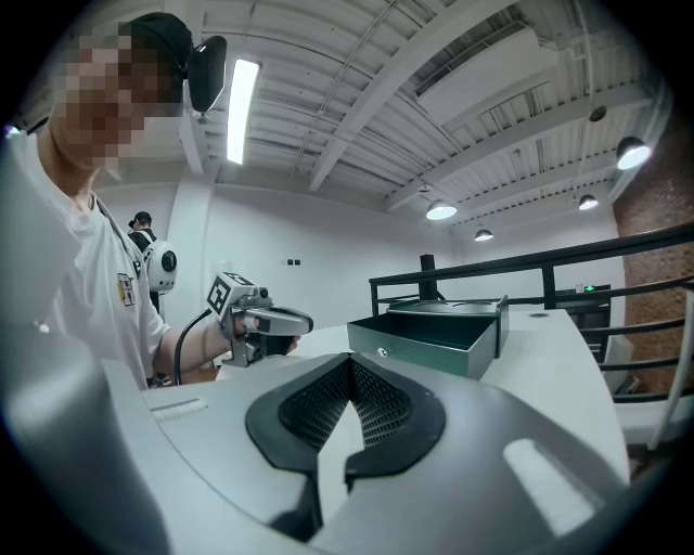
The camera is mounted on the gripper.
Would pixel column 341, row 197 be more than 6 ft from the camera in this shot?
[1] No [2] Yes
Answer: [2] Yes
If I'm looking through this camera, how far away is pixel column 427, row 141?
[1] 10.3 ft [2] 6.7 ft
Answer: [2] 6.7 ft
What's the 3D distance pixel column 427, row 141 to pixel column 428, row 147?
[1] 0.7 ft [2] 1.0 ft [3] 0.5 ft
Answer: [3] 0.5 ft
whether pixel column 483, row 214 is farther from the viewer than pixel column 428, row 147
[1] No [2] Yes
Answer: [2] Yes
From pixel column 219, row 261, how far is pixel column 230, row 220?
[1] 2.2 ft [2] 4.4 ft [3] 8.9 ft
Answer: [1] 2.2 ft
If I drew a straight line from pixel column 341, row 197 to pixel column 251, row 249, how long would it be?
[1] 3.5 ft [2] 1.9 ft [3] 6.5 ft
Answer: [3] 6.5 ft
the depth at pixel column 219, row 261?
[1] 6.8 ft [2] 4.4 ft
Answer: [1] 6.8 ft
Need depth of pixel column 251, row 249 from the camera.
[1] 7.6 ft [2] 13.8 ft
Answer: [1] 7.6 ft
